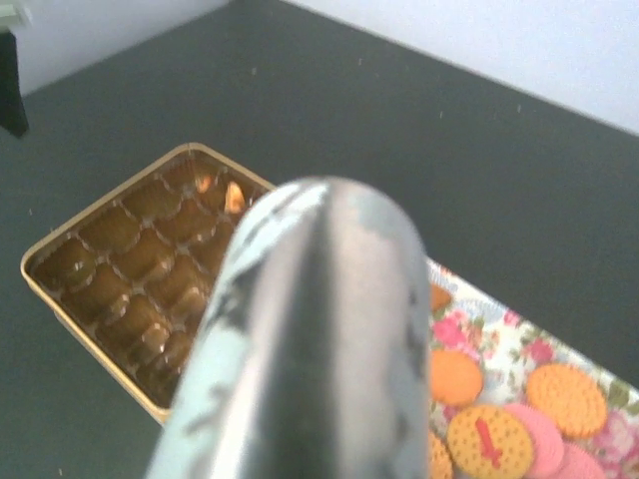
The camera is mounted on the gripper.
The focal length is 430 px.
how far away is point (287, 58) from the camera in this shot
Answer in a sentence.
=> That's 0.599 m.
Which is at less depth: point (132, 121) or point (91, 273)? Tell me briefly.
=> Closer: point (91, 273)
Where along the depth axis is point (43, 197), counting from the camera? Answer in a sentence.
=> That's 0.415 m.
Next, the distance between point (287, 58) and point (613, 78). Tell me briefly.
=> Best guess: 0.390 m.
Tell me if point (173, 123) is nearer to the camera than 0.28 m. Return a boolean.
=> false
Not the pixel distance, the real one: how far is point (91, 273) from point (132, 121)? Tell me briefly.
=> Best guess: 0.262 m.
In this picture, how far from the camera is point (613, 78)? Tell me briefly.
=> Looks like 0.514 m.
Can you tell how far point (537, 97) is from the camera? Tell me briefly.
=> 0.553 m.
